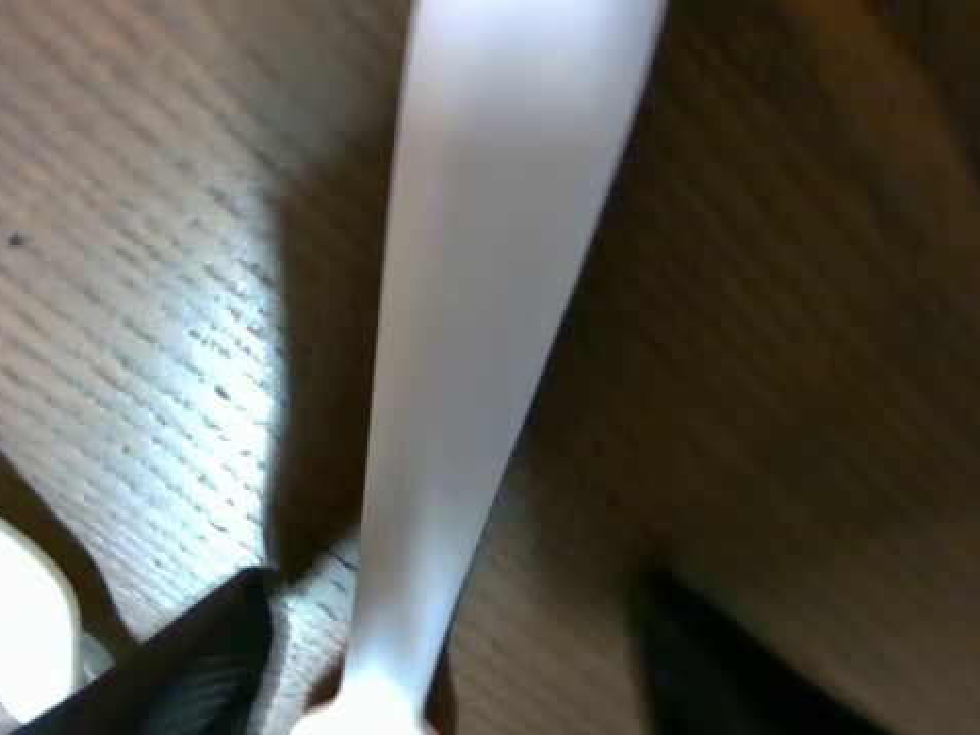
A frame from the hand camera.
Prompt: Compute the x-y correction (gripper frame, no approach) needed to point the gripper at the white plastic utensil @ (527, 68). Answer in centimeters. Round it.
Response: right 1; up 7

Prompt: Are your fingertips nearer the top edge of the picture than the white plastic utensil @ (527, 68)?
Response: no

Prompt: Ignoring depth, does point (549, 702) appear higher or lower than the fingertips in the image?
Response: lower

